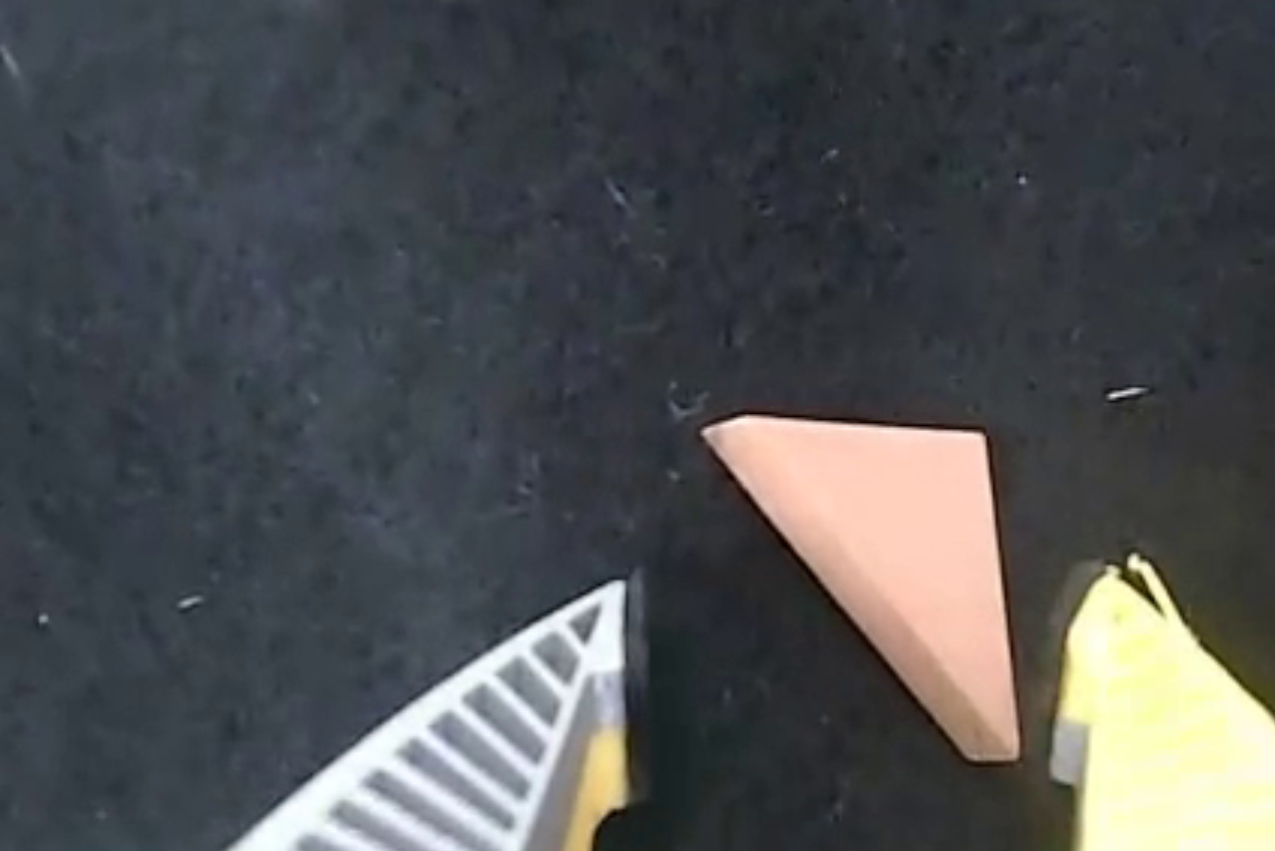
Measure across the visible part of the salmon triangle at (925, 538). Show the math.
Actual size ~ 2.3 cm
Endpoints: (843, 607), (991, 485)
Size in pixels = sqrt((991 - 843)**2 + (607 - 485)**2) = 192 px
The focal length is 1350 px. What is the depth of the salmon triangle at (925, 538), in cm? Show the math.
Distance from the camera = focal length * actual size / size in pixels = 1350 * 2.3 / 192 = 16.2 cm
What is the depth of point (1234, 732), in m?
0.11
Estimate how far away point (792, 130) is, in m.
0.17
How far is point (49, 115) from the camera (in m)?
0.17
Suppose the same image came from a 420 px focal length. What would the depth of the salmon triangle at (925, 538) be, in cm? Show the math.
Distance from the camera = focal length * actual size / size in pixels = 420 * 2.3 / 192 = 5.0 cm
